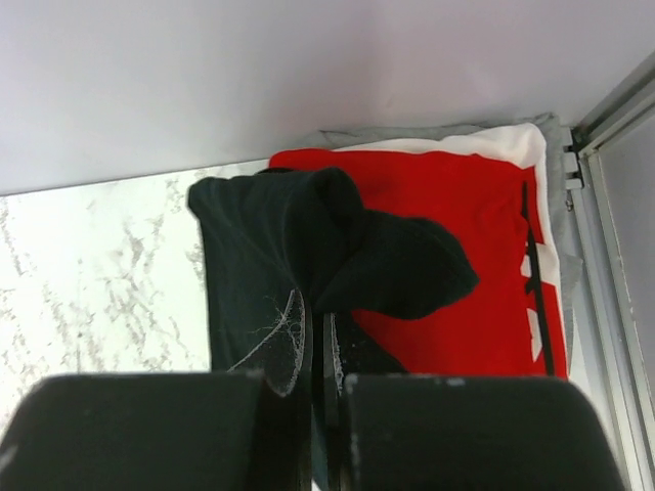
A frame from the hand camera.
Ranking point (23, 458) and point (360, 49) by depth, the farther comes out as point (360, 49).
From where the picture was taken, point (270, 58) is about 27.7cm away.
A straight line from point (256, 105) to point (600, 237) would be 36.9cm long.
Relative to the camera, point (44, 124) sits at a depth of 33.6cm.
Point (600, 237) lies at roughly 41.1cm from the camera.
The distance between the lens and point (256, 105) is 33.7cm.
From the lens, point (553, 338) is about 32.2cm away.
